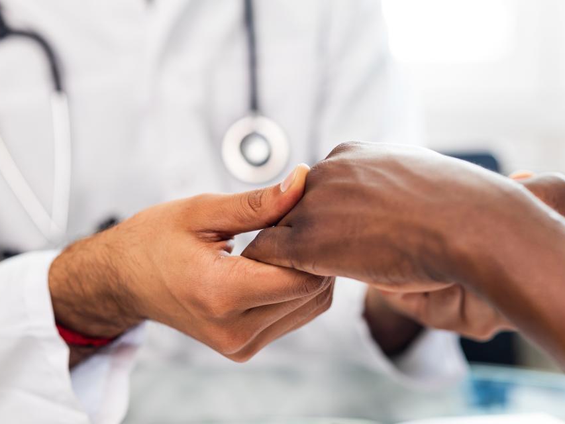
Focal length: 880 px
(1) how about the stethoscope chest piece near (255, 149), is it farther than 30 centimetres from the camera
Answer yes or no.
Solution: yes
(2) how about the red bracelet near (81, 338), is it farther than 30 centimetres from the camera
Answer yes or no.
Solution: yes
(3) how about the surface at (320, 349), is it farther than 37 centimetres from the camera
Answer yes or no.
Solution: yes
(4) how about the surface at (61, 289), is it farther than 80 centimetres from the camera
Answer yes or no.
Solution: no
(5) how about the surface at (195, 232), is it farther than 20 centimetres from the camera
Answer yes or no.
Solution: yes
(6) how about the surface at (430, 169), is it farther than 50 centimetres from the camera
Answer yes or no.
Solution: no
